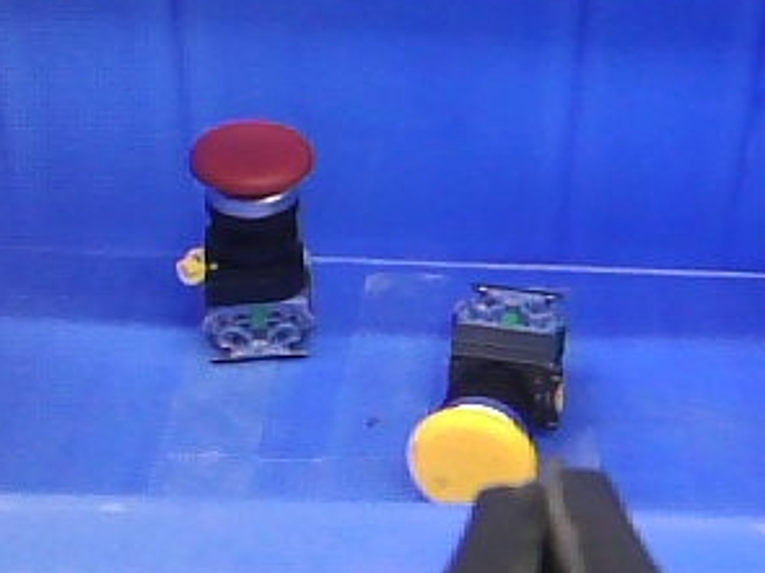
Q: From the viewpoint of someone looking back toward the camera, is the red-capped button at (245, 156) on their right or left?
A: right
Q: Scanning this photo from top to bottom, which of the red-capped button at (245, 156) or the yellow button at (468, 449) do you reach last?
A: the yellow button
Q: In photo terms, if a rope tied to the red-capped button at (245, 156) is pulled rightwards, does the red-capped button at (245, 156) move toward the centre or away from the centre?
A: toward the centre
